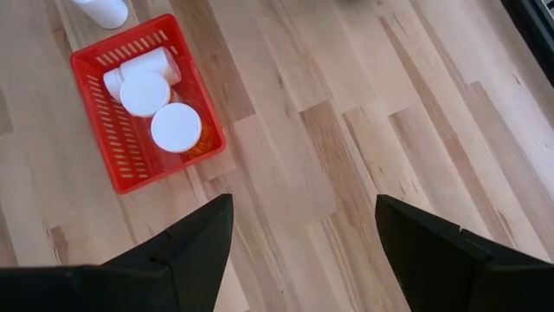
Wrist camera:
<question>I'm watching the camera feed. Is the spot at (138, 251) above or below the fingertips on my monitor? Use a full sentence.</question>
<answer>In the photo, the spot at (138, 251) is below the fingertips.</answer>
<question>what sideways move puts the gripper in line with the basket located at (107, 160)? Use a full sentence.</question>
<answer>In the left-right direction, the basket located at (107, 160) is displaced from the claw by 17.3 centimeters to the left.</answer>
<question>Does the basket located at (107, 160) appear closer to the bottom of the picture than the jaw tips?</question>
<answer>No.</answer>
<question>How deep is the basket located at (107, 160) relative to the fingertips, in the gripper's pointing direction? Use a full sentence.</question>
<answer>The basket located at (107, 160) lies ahead of the gripper tips, along the gripper axis, by 14.7 centimeters.</answer>
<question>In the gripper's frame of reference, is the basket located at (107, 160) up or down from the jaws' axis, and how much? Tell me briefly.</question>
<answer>Shift 4.0 centimeters down.</answer>
